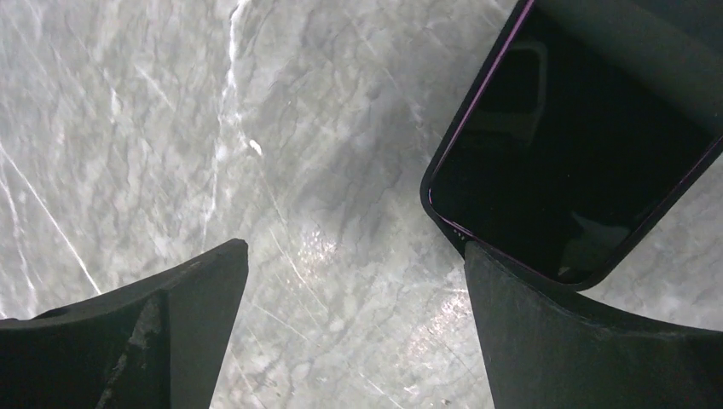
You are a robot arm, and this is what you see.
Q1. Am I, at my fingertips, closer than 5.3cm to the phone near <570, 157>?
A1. No

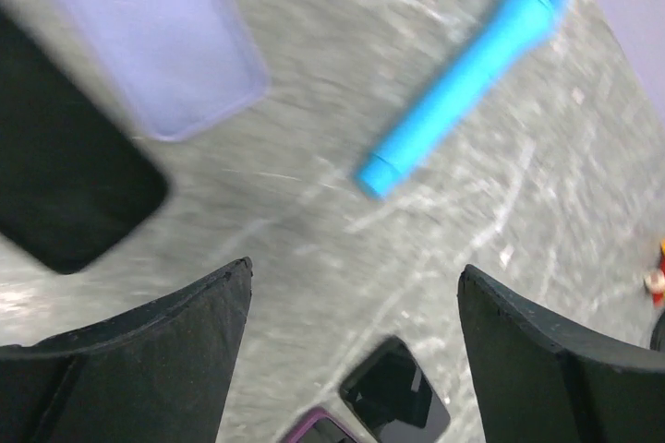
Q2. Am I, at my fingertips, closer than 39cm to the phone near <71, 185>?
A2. Yes

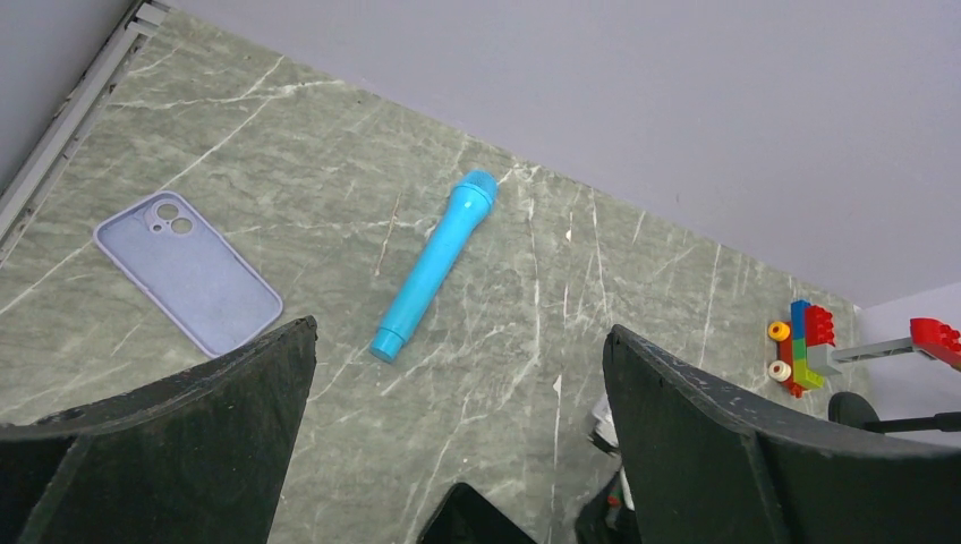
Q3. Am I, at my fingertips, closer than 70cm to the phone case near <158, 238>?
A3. Yes

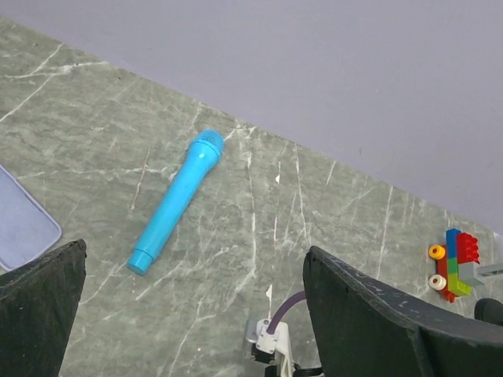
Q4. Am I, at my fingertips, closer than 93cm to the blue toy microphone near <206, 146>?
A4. Yes

